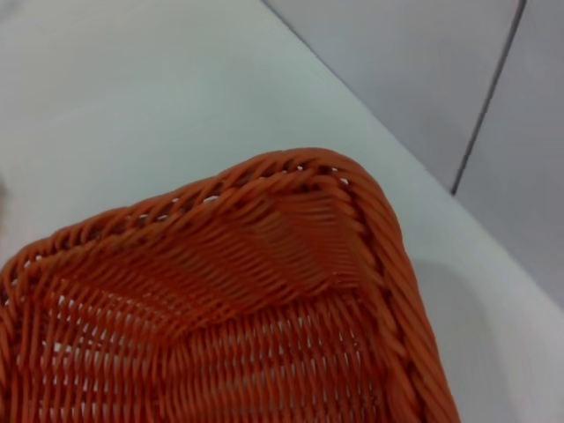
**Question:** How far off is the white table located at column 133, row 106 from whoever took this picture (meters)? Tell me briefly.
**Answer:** From the lens, the white table located at column 133, row 106 is about 0.410m away.

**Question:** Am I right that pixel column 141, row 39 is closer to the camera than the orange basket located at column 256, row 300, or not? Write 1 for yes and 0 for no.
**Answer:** 0

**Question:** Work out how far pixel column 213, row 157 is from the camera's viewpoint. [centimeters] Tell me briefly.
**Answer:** The distance from the camera to pixel column 213, row 157 is 38.3cm.

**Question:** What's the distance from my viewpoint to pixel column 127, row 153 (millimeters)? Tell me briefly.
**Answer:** Pixel column 127, row 153 sits 388mm from the camera.

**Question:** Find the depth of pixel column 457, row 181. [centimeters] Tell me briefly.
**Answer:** Looking through the camera, pixel column 457, row 181 is about 33.7cm away.

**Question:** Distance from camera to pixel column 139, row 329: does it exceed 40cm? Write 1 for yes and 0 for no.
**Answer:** 0

